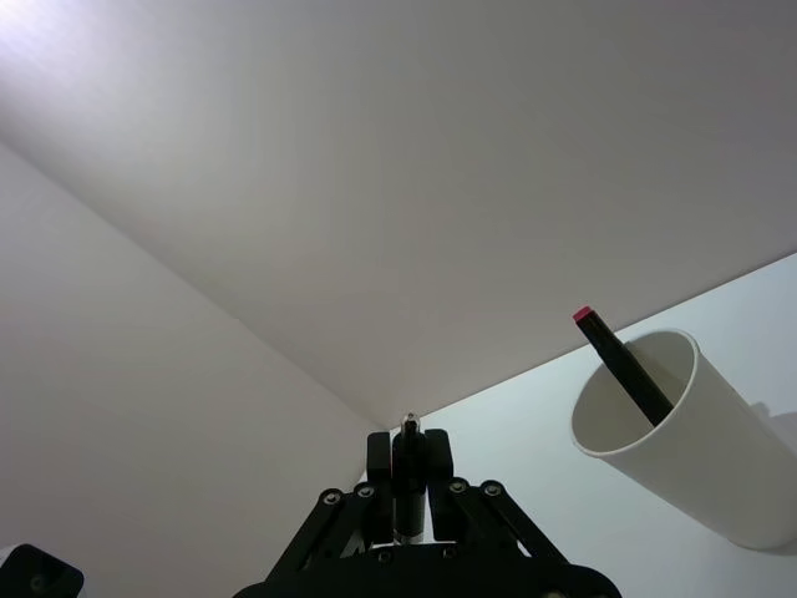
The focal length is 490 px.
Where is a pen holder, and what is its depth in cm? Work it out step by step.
Pixel: (712, 460)
Opposite edges: (666, 501), (733, 390)
Span in pixels = √((733 - 666)² + (501 - 390)²) = 130 px
Actual span ≈ 7.1 cm
Distance from the camera = focal length × actual span / span in pixels = 490 × 7.1 / 130 = 26.8 cm
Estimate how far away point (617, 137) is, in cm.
41.2
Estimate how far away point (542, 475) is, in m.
0.500
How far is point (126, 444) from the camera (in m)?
0.784
